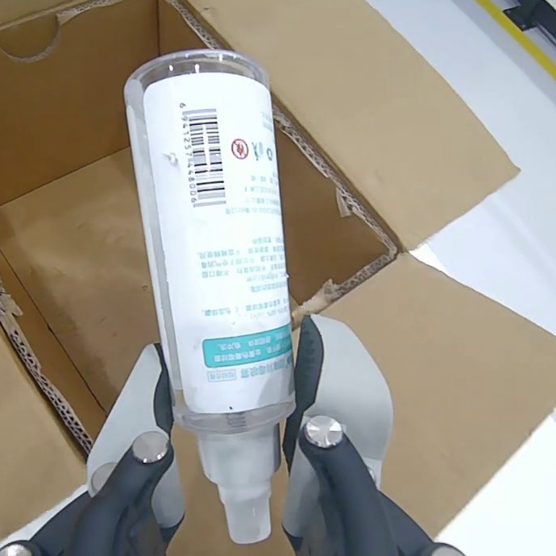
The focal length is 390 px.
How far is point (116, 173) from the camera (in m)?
0.414
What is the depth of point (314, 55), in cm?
28.9
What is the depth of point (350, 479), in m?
0.079
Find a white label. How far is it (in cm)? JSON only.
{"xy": [211, 125], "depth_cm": 9.4}
